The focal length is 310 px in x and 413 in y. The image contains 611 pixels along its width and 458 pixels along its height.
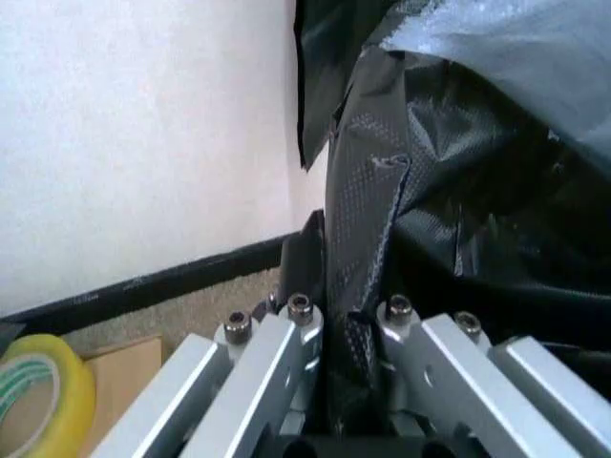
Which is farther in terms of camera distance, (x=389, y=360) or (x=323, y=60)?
(x=323, y=60)

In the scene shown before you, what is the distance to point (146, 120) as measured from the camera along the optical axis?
1.086 ft

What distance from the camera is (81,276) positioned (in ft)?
1.384

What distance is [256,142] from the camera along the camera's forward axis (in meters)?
0.393

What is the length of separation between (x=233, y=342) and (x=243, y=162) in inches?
13.11

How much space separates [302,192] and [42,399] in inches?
14.64

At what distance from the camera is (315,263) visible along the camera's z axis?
10.8 centimetres

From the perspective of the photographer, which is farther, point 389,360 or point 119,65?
point 119,65

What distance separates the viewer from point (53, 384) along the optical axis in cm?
33.4

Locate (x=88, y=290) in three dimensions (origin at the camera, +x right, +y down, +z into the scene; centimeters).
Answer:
(-31.3, 6.3, 44.1)

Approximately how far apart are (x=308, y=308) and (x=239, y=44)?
28.9 cm

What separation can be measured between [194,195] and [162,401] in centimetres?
36.7

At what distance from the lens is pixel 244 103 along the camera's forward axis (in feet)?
1.174

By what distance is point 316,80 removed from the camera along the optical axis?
0.962 ft

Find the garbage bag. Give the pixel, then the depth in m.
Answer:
(382, 220), 0.096 m

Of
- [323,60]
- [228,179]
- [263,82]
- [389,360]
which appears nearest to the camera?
[389,360]

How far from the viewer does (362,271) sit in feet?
0.305

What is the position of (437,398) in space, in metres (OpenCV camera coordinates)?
(0.032, 0.030, 0.073)
